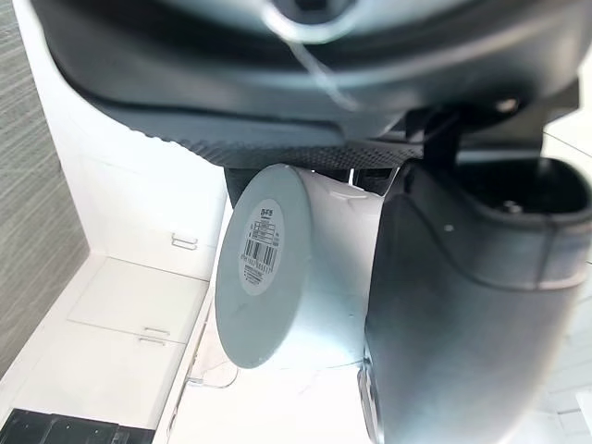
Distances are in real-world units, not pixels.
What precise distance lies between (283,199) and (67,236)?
6.305ft

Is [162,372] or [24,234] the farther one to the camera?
[162,372]

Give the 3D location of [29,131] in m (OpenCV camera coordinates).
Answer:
(-1.100, -0.411, 1.067)

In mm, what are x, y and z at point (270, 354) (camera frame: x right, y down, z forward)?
(-10, 31, 72)

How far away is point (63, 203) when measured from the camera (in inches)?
54.75

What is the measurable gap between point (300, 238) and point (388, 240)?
0.023 meters

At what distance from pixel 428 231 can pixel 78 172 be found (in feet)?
5.576

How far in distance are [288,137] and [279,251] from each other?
32 mm

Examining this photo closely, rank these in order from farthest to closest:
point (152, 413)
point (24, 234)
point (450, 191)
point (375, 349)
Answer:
1. point (152, 413)
2. point (24, 234)
3. point (375, 349)
4. point (450, 191)

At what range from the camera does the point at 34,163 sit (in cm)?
113.9

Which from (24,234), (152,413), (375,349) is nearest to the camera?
(375,349)

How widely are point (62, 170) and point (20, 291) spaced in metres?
0.593

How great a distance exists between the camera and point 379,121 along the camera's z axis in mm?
55

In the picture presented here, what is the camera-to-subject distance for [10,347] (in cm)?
127.8

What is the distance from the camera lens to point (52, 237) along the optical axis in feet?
4.527

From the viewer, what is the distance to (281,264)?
77mm

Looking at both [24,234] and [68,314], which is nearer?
[24,234]

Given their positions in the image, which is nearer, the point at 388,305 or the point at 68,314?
the point at 388,305

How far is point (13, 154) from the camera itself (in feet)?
3.367

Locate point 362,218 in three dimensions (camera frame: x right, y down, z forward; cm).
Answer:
(1.6, -0.5, 8.2)

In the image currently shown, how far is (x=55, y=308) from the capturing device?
151.0 centimetres

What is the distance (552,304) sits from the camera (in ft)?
0.148
